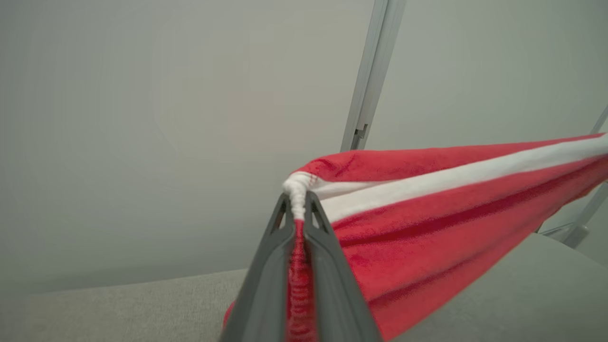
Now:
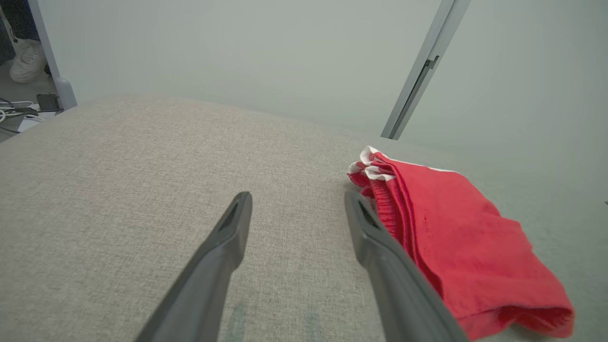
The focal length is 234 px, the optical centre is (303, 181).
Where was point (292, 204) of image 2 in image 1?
out of view
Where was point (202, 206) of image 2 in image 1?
out of view
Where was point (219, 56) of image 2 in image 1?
[48, 173]
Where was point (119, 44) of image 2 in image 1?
out of view
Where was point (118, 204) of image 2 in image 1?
out of view
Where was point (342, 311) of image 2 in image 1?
out of view
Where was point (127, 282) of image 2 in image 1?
out of view
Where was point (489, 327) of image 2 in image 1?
out of view
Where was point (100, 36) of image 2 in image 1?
out of view
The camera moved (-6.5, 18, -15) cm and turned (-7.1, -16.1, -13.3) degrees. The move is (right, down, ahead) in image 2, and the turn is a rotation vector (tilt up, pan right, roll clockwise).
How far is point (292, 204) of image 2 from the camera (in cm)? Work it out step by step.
Match in image 1: out of view, so can't triangulate
Estimated depth ≈ 22.8 cm
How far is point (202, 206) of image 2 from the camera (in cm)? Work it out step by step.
Match in image 1: out of view, so can't triangulate
Estimated depth ≈ 20.6 cm
